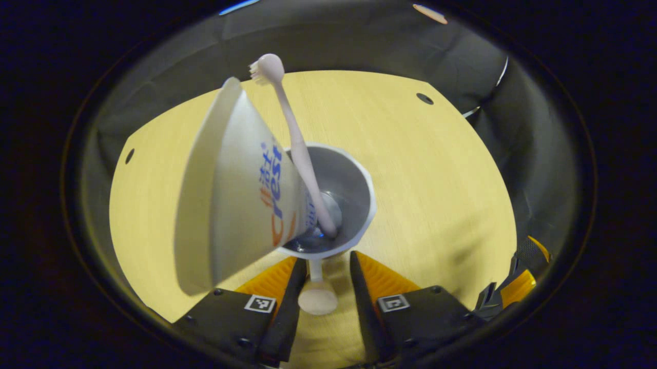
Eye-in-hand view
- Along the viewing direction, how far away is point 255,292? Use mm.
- It's 70 mm away.
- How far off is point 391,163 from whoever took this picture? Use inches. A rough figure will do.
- 8 in, roughly.
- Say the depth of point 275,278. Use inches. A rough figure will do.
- 4 in, roughly.
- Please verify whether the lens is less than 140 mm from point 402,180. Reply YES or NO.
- NO
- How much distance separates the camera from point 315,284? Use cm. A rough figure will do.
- Roughly 10 cm from the viewpoint.
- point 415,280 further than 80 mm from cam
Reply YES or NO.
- YES
